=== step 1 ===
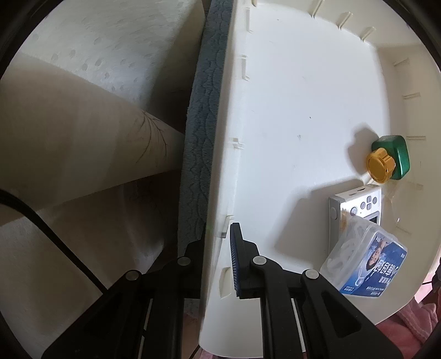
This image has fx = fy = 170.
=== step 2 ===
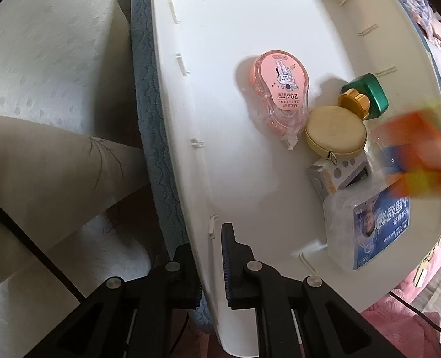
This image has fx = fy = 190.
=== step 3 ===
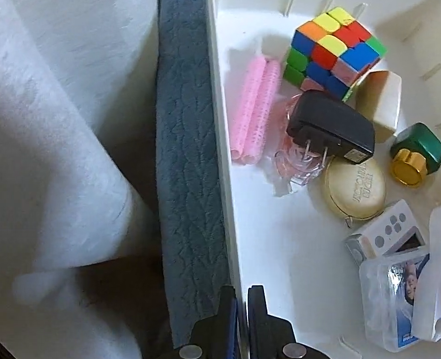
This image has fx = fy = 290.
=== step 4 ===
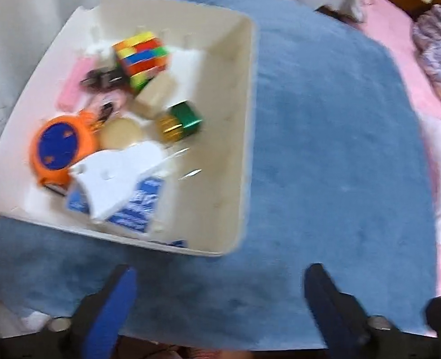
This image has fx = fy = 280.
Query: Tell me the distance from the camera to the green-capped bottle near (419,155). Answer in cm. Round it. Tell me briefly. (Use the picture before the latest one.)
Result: Looks like 19cm.
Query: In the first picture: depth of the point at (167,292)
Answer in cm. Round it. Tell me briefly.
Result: 6cm or so.
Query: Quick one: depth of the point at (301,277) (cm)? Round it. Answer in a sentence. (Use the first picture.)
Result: That's 7cm.
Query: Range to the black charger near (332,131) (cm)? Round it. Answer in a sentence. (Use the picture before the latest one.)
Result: The black charger near (332,131) sits about 18cm away.
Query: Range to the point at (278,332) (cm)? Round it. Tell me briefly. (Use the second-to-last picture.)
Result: 8cm from the camera.
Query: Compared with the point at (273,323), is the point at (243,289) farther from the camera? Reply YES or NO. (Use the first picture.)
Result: YES
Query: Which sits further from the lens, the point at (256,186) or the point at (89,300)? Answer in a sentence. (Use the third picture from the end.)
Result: The point at (256,186) is farther.
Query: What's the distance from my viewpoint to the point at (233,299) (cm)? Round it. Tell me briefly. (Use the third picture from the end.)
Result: Roughly 7cm from the viewpoint.
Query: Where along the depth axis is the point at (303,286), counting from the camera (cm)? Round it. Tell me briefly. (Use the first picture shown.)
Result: About 6cm from the camera.
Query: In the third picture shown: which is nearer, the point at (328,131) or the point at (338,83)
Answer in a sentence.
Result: The point at (328,131) is in front.
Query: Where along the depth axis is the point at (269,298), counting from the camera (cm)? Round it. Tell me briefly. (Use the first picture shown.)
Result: 5cm or so.
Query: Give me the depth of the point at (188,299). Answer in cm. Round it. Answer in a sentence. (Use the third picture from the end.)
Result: It's roughly 7cm from the lens.
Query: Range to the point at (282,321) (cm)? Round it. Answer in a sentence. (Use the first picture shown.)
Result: The depth is 4cm.
